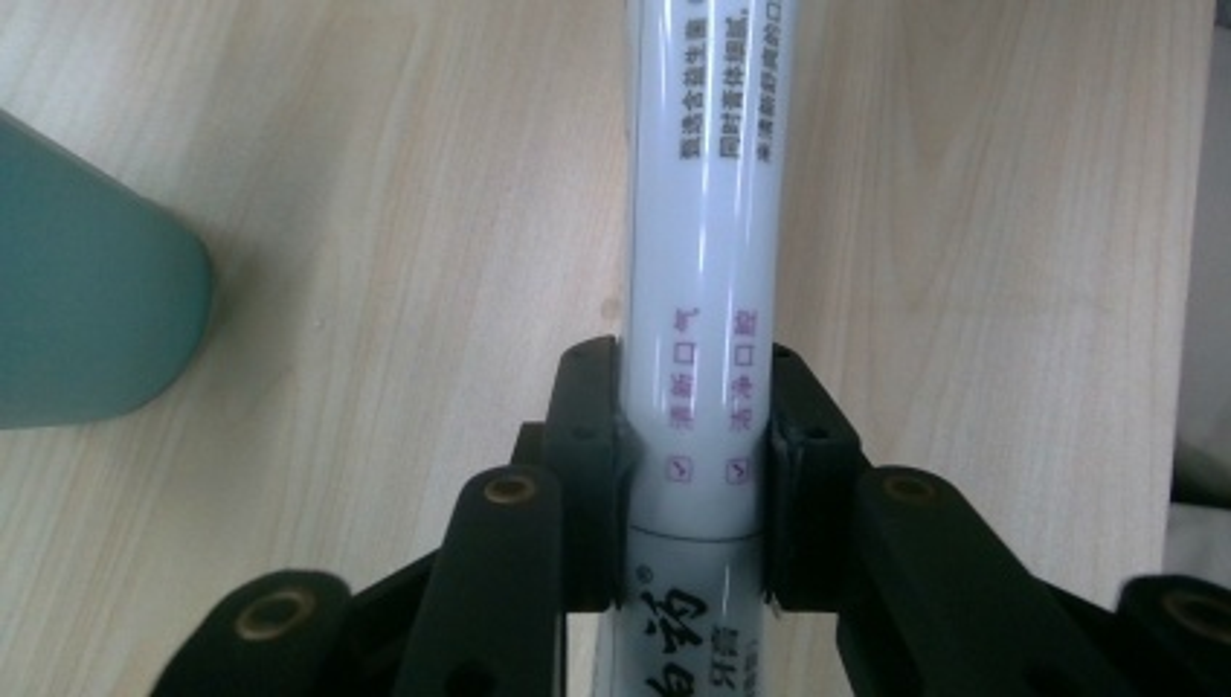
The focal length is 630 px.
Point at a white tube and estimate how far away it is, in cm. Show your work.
Position in the image: (712, 45)
Endpoints: (622, 344), (770, 351)
Size in pixels = √((770 - 622)² + (351 - 344)²) = 148 px
Physical size ≈ 1.9 cm
Distance = focal length · physical size / size in pixels = 630 · 1.9 / 148 = 8.1 cm
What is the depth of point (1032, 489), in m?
0.163
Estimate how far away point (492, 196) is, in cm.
18.5
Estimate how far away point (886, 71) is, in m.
0.185
